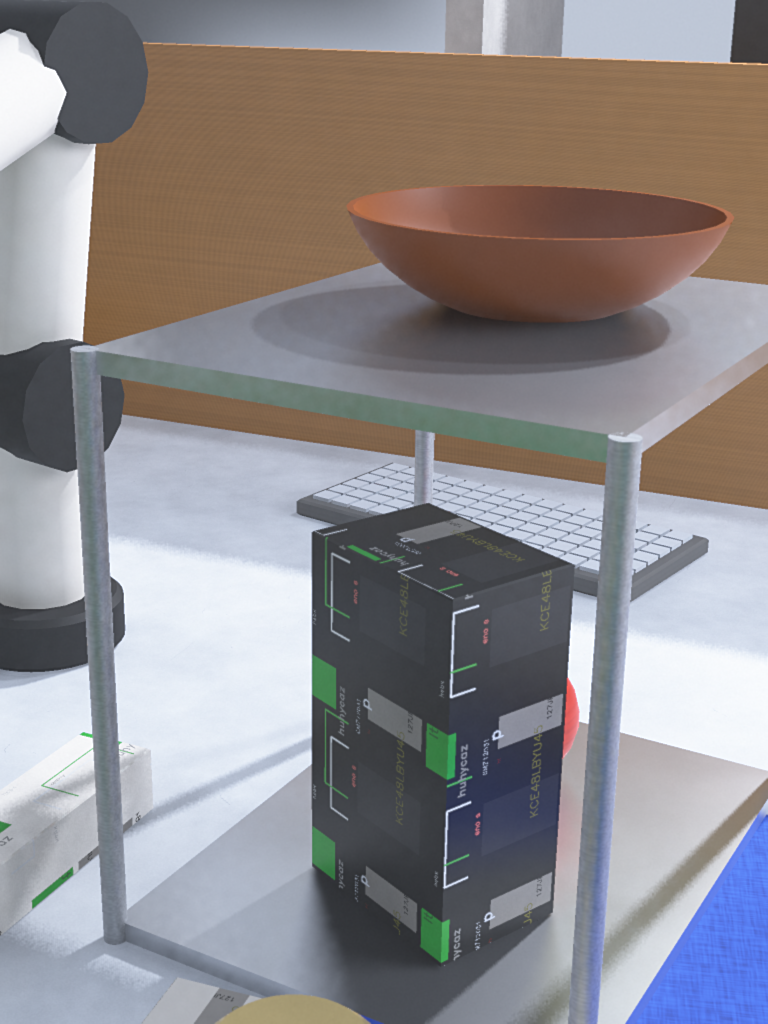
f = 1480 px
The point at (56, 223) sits 86.5 centimeters from the camera.
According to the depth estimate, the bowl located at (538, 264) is 58.5 centimeters from the camera.
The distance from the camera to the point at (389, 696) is 62.5 centimeters.
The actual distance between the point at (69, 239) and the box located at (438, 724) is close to 42.2 centimeters.
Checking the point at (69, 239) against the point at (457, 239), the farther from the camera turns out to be the point at (69, 239).
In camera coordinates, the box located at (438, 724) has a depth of 60.0 centimeters.
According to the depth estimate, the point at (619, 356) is 57.8 centimeters from the camera.
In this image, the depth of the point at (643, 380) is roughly 54.3 centimeters.
